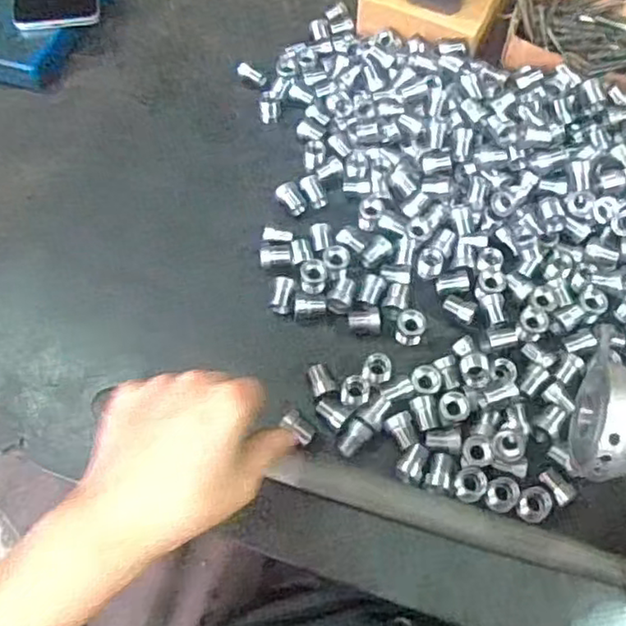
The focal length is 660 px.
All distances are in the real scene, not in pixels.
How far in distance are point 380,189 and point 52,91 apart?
1.040 feet

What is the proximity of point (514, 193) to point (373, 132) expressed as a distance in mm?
129

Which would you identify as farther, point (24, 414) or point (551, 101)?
point (551, 101)

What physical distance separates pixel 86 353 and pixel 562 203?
0.380 m

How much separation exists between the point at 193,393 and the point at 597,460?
19.3 cm

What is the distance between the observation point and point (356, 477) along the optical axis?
1.460 ft

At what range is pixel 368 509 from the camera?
438mm

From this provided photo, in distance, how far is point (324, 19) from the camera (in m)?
0.637

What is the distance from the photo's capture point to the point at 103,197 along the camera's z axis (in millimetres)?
555

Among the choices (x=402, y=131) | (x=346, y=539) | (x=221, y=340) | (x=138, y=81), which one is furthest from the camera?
(x=138, y=81)

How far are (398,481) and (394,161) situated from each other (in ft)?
0.870

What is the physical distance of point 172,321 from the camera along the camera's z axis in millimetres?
506

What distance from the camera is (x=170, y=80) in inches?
24.49

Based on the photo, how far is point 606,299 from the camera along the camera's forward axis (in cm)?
49.5

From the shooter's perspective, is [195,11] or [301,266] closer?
[301,266]

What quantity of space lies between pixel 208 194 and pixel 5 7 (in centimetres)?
26.5

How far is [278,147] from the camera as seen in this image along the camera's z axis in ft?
1.888

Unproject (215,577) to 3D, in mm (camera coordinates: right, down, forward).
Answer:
(-139, 378, 989)

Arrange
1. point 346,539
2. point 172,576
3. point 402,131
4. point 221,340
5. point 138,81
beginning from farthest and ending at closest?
1. point 172,576
2. point 138,81
3. point 402,131
4. point 221,340
5. point 346,539

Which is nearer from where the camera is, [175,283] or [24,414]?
[24,414]

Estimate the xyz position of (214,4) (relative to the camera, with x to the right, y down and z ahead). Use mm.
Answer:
(-102, -321, 669)

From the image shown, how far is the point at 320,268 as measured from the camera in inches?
19.89

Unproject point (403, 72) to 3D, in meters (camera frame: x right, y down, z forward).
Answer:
(0.080, -0.212, 0.565)
